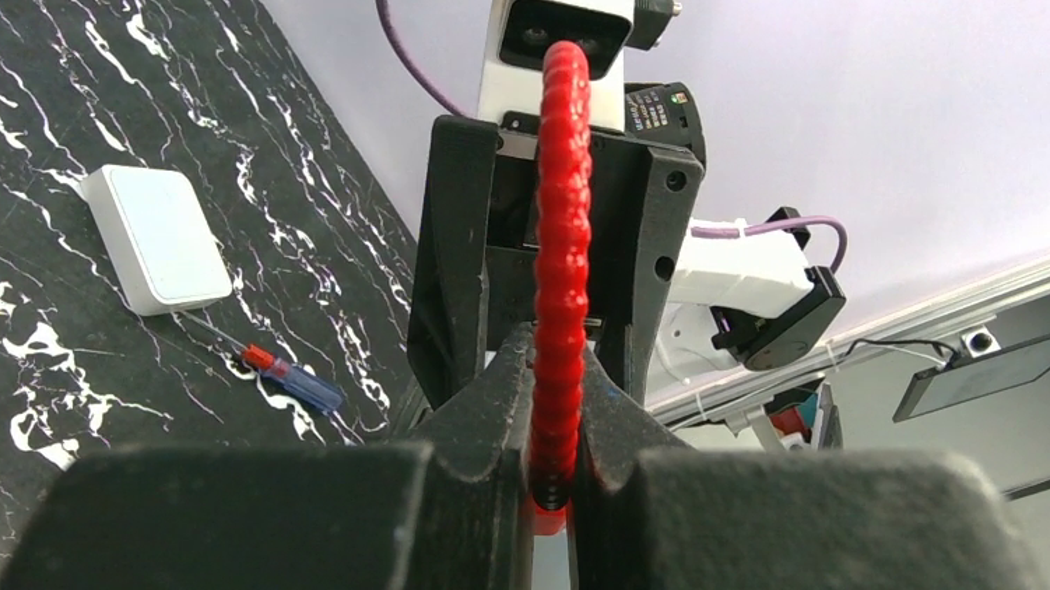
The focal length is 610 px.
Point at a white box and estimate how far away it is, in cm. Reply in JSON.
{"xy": [151, 221], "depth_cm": 41.6}
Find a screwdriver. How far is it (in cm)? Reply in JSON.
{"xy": [315, 392], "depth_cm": 51.1}
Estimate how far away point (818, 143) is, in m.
0.79
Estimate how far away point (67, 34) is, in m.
0.45
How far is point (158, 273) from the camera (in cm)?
40.6
